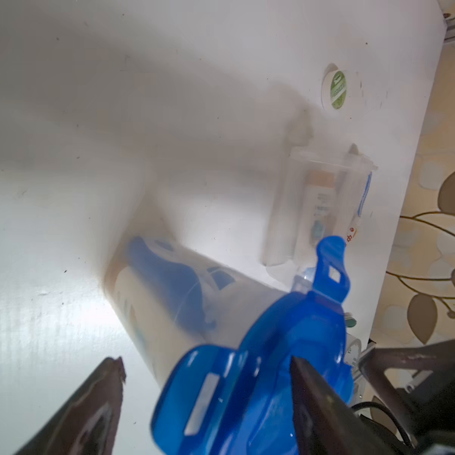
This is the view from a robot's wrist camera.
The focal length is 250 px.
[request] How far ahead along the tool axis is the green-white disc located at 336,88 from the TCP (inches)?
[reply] 11.7 inches.
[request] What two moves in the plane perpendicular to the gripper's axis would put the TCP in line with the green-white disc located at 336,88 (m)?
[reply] Right 0.168 metres; up 0.088 metres.
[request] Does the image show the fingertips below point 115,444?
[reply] No.
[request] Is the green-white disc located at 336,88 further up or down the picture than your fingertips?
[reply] Up.
